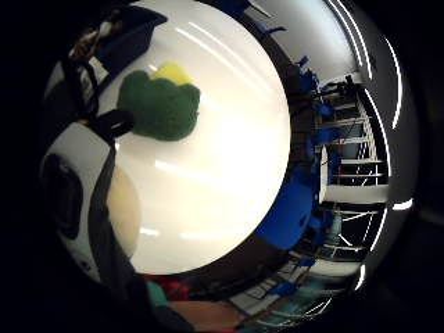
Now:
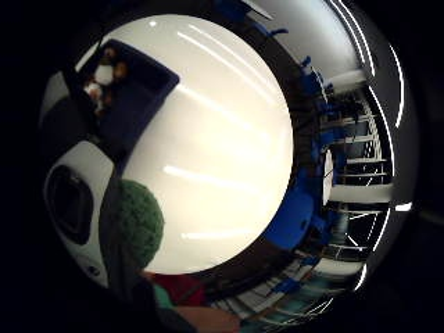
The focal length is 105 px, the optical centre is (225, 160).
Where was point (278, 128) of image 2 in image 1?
[274, 106]
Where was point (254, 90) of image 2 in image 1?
[249, 66]
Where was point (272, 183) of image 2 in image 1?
[269, 165]
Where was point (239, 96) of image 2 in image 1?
[232, 66]
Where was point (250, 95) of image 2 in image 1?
[244, 68]
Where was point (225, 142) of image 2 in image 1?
[214, 103]
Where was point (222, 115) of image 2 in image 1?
[212, 78]
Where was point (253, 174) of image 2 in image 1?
[246, 148]
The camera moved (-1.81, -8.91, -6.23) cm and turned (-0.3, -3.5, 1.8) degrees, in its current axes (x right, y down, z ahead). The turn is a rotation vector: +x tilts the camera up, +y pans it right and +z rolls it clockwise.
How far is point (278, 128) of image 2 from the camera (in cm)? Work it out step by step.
Match in image 1: (274, 106)
Lens distortion: too large to triangulate
Estimated depth ≈ 43.7 cm
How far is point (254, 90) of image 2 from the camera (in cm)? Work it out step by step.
Match in image 1: (249, 66)
Lens distortion: too large to triangulate
Estimated depth ≈ 36.2 cm
